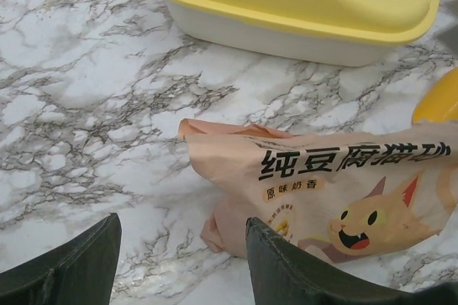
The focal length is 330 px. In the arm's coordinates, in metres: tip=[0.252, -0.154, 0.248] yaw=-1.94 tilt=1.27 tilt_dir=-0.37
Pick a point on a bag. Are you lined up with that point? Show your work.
Bag: at (319, 191)
Going straight down, the gripper lands at: (187, 280)
Error right in the image ≈ 0.105 m
Error up in the image ≈ 0.052 m
Image right, in the arm's axes = (cos(yaw), sin(yaw)) = (cos(-1.94), sin(-1.94)) = (-0.361, -0.933)
Image up, in the arm's axes = (-sin(yaw), cos(yaw)) = (0.933, -0.361)
Move = error right × image right + error up × image up = 0.105 × (-0.361, -0.933) + 0.052 × (0.933, -0.361) = (0.011, -0.117) m
New position = tip + move = (0.252, -0.154) + (0.011, -0.117) = (0.263, -0.271) m
Distance to move = √(0.011² + (-0.117)²) = 0.118 m
Lined up (within 0.02 m)? 0.118 ≥ 0.02, so no
